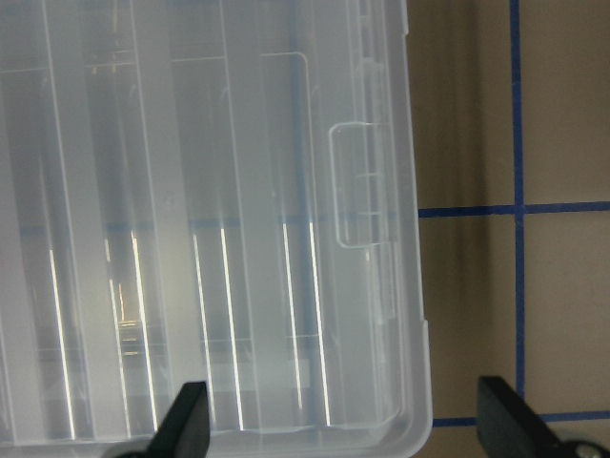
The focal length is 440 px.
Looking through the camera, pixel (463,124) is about 47.7 centimeters away.
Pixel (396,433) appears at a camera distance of 34.7 centimeters.
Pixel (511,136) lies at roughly 47.8 centimeters from the camera.
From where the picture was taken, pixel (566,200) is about 48.4 centimeters away.
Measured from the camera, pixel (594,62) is 47.2 centimeters away.
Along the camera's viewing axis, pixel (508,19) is 46.9 centimeters out.
